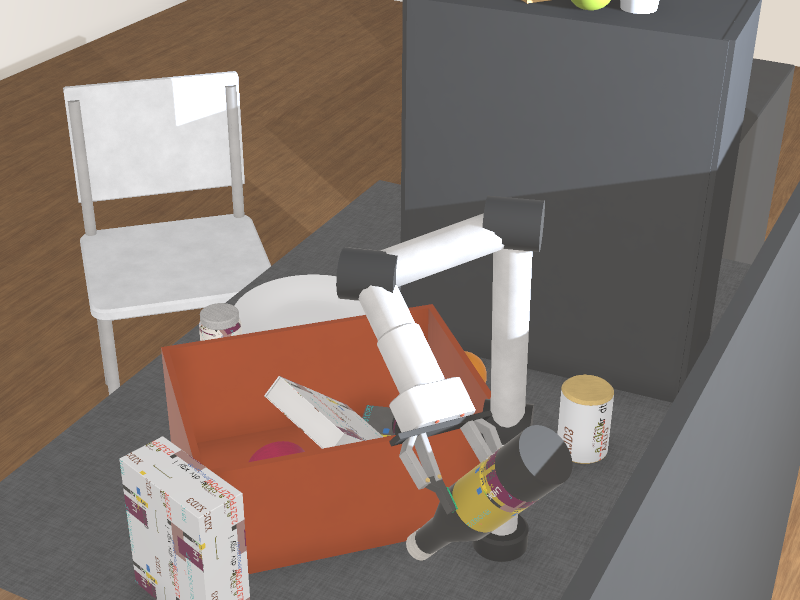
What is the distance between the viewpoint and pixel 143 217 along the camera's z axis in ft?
14.098

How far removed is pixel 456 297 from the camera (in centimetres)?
200.8

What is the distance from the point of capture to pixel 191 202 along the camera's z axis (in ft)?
14.434

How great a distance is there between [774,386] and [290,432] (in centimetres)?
69.6

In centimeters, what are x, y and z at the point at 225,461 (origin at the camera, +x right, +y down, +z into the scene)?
(-25.0, 23.1, 180.0)

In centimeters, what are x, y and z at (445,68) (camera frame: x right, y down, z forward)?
(6.6, -33.6, 182.5)

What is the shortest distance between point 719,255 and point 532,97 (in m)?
0.433

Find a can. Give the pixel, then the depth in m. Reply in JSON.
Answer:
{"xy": [586, 417], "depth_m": 1.759}

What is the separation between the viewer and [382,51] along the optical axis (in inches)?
226.86

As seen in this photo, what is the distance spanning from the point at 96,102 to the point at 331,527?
174.5 cm

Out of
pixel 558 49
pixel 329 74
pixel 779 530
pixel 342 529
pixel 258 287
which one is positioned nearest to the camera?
pixel 342 529

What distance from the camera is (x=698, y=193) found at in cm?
176.0

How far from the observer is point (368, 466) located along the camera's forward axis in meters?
1.578

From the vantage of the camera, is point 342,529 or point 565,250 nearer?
point 342,529

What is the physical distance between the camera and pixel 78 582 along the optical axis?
5.215 feet

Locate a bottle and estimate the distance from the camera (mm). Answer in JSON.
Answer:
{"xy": [497, 490], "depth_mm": 1171}

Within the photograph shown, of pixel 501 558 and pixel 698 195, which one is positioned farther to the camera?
pixel 698 195

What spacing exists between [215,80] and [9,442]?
1058 millimetres

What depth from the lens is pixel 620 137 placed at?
1.767 m
